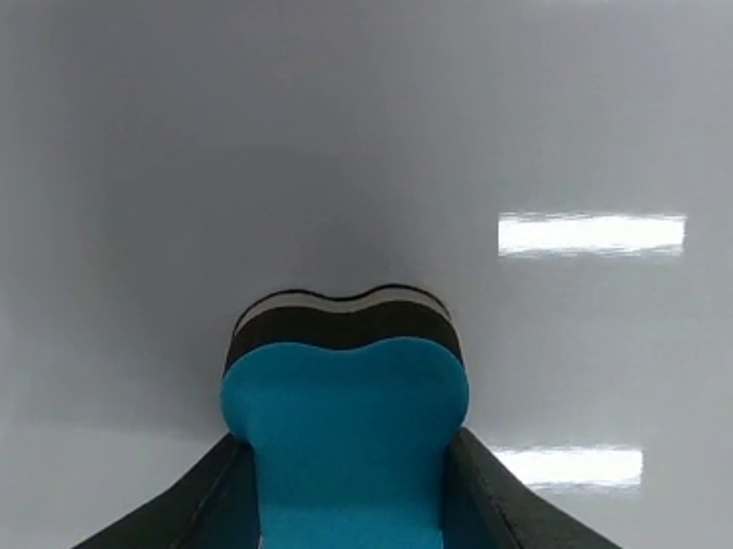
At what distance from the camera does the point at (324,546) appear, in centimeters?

13.7 centimeters

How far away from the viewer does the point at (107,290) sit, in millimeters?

137 millimeters

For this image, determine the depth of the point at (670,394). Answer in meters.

0.148 meters

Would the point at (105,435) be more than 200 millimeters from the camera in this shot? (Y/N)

N

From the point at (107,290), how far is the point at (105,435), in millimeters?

34 millimeters

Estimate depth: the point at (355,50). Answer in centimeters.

11.9 centimeters

